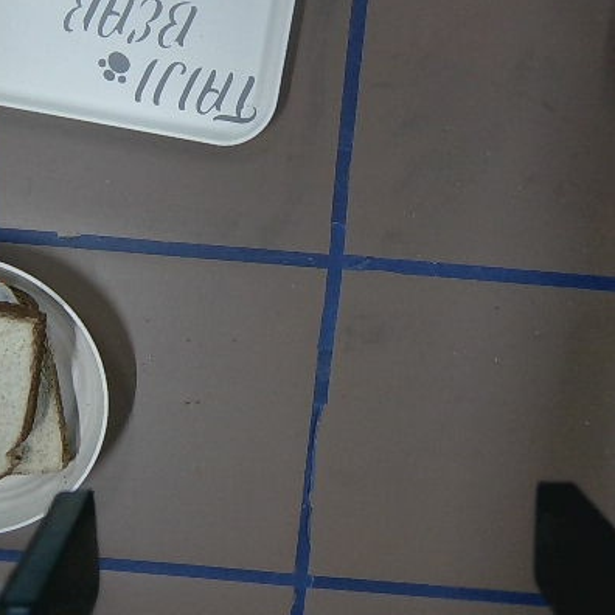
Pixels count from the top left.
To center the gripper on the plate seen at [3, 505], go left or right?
left
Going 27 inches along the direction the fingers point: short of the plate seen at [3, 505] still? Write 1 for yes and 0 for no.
0
